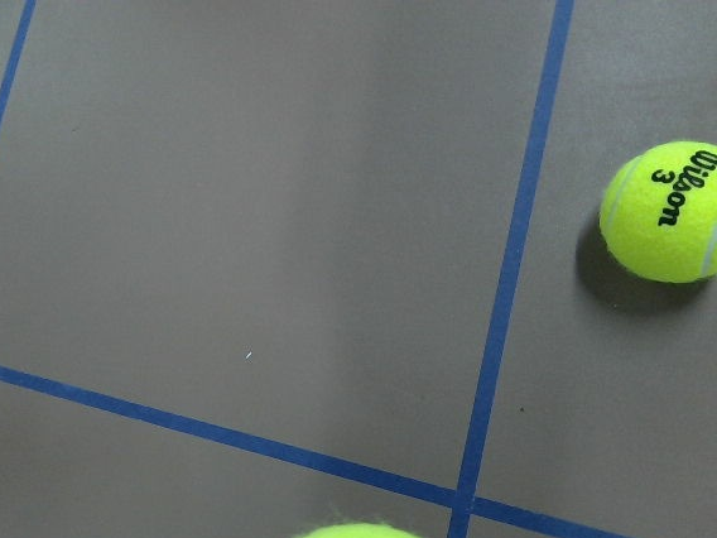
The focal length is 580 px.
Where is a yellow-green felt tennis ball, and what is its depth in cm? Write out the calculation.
Location: (659, 205)
Edges: (658, 145), (658, 280)
Size in pixels = 280 − 145 = 135 px
Actual size ≈ 6.5 cm
Depth = focal length × actual size / size in pixels = 580 × 6.5 / 135 = 27.9 cm
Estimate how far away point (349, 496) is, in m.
0.343
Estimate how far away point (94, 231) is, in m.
0.417
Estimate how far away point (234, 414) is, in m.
0.369
